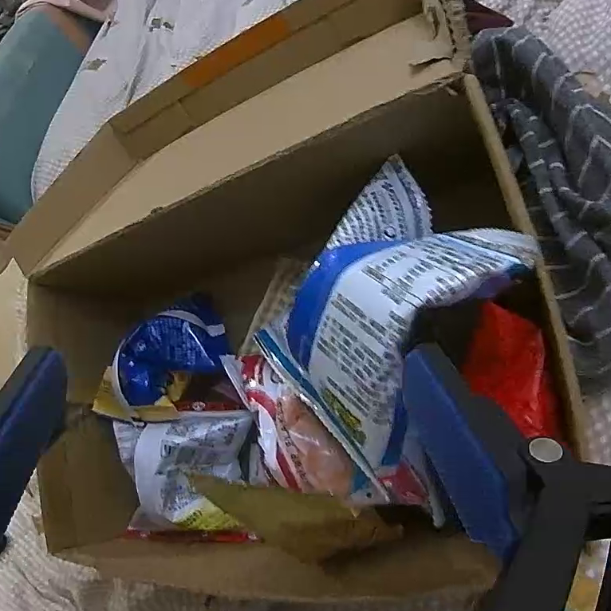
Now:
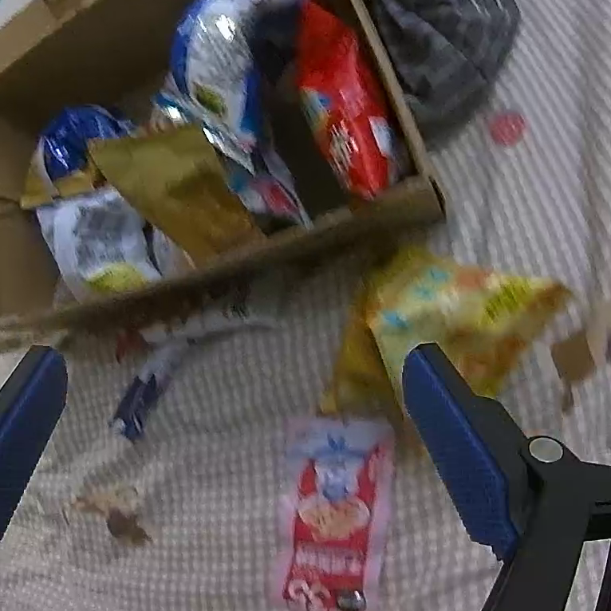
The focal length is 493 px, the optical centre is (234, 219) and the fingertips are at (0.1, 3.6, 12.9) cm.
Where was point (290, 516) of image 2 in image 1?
out of view
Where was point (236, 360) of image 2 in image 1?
out of view
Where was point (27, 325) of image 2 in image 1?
[110, 575]
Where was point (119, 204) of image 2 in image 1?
[212, 443]
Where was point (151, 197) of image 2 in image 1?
[260, 526]
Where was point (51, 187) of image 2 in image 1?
[129, 409]
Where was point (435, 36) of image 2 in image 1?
[607, 269]
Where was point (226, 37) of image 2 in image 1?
[372, 348]
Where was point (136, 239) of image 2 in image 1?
[231, 467]
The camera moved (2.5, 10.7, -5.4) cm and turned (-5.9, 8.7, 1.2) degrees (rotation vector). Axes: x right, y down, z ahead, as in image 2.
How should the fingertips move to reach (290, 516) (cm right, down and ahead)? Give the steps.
Match in image 1: out of view, so can't triangulate
Estimated depth ≈ 21.8 cm
Right of the camera ≈ 2.9 cm
Down from the camera ≈ 15.2 cm
Offset = (right, down, depth) − fingertips = (2.9, 15.2, 21.8) − (0.1, 3.6, 12.9) = (2.8, 11.6, 8.9) cm
If I closed now, would that point be between the fingertips? no
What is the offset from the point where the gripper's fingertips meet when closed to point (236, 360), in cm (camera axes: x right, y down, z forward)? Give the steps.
Match in image 1: out of view, so can't triangulate
Estimated depth ≈ 26.3 cm
Right of the camera ≈ 0.1 cm
Down from the camera ≈ 7.8 cm
Offset = (right, down, depth) − fingertips = (0.1, 7.8, 26.3) − (0.1, 3.6, 12.9) = (0.0, 4.2, 13.4) cm
If I closed now, would that point be between the fingertips? no
